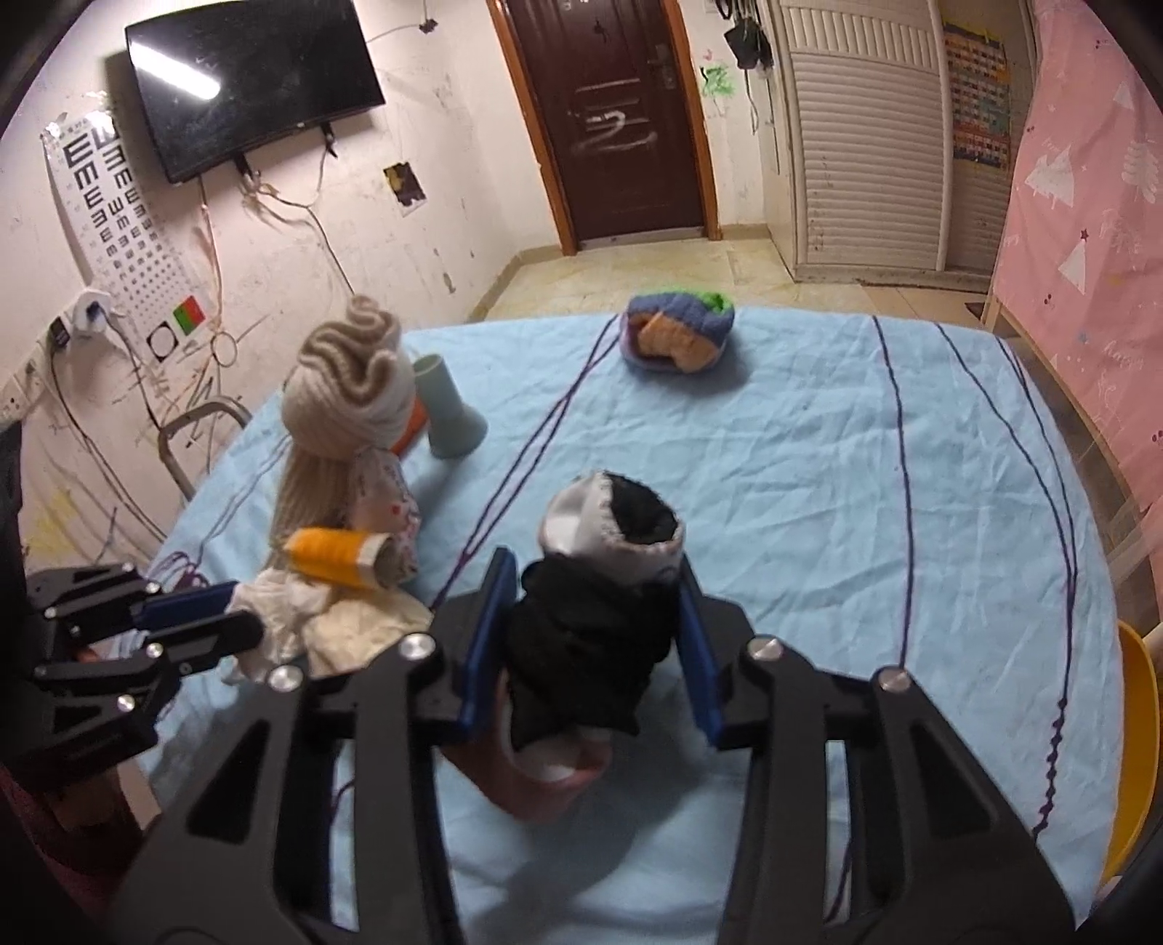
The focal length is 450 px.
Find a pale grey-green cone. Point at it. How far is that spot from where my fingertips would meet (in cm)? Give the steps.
Where the fingertips would meet: pixel (592, 582), depth ≈ 12.9 cm
Pale grey-green cone: pixel (448, 411), depth ≈ 21.3 cm
Ahead = object depth − fingertip depth = 21.3 − 12.9 = 8.4 cm
Right of the fingertips ≈ -7.0 cm
Down from the fingertips ≈ -6.0 cm
Straight-line distance = √(ahead² + right² + down²) = √(8.4² + (-7.0)² + (-6.0)²) = 12.5 cm
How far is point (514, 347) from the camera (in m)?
0.28
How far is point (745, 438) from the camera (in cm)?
18.5
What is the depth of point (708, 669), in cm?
7.5
